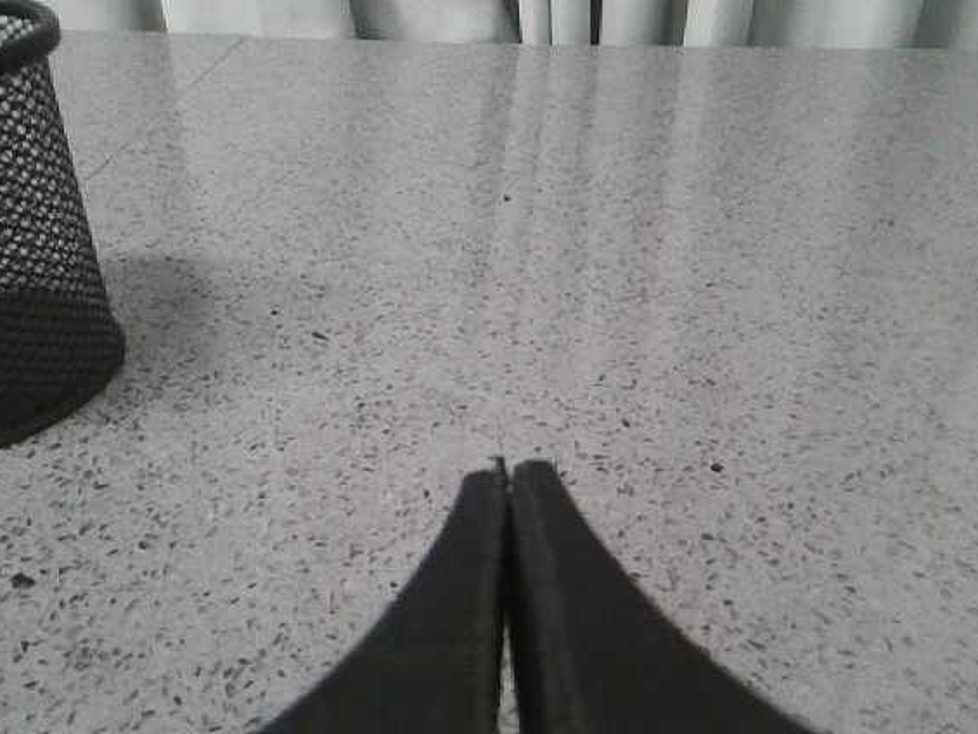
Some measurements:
lateral correction for the bucket at (12, 232)	left
estimated depth of the bucket at (12, 232) (inches)	8.2
the bucket at (12, 232) vertical offset from gripper line, tool frame (inches)	0.5 up
